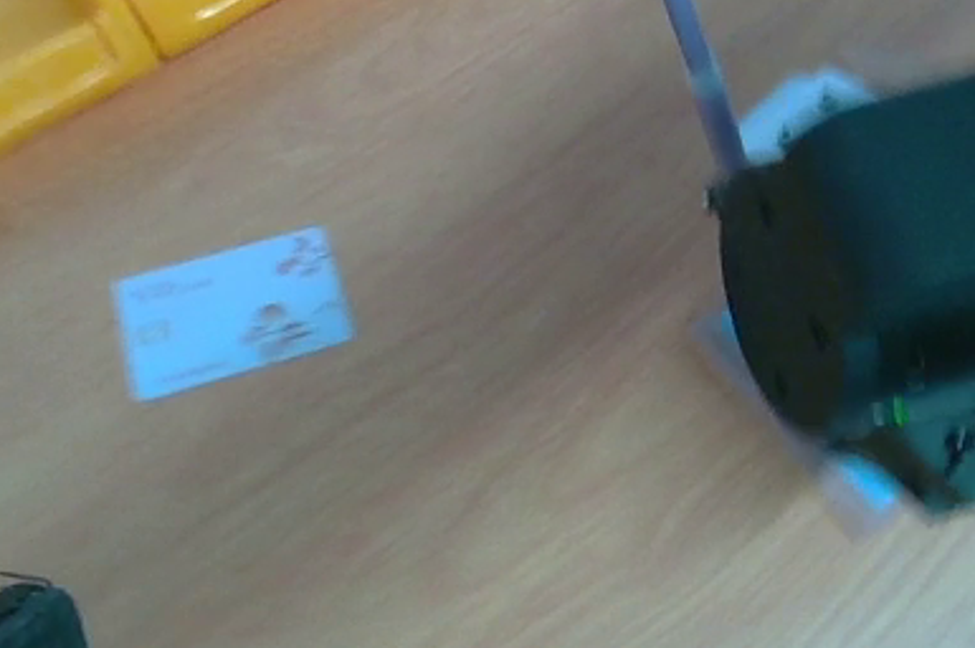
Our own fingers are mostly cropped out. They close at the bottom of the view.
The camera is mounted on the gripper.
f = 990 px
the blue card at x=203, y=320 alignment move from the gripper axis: left: 13 centimeters; down: 11 centimeters
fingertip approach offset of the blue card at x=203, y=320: 27 centimeters
